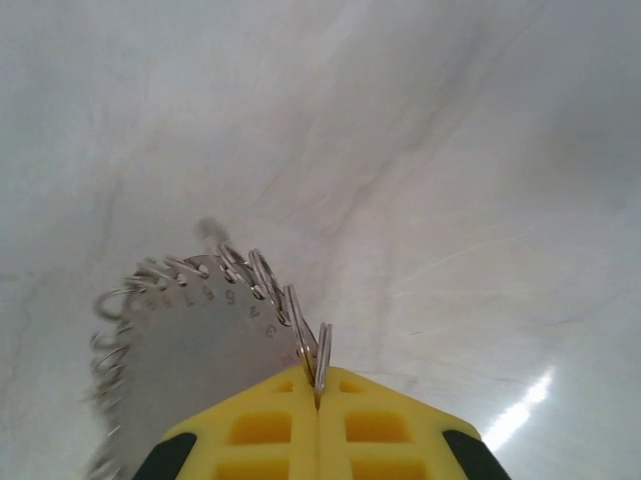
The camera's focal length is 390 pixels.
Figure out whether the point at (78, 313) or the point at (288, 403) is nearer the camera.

the point at (288, 403)

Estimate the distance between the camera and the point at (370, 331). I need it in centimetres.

approximately 18.9 cm

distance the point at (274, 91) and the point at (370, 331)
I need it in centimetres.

approximately 13.1 cm

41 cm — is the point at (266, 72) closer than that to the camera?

yep

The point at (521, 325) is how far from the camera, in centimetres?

approximately 19.2 cm

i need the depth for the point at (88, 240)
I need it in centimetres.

approximately 18.8 cm

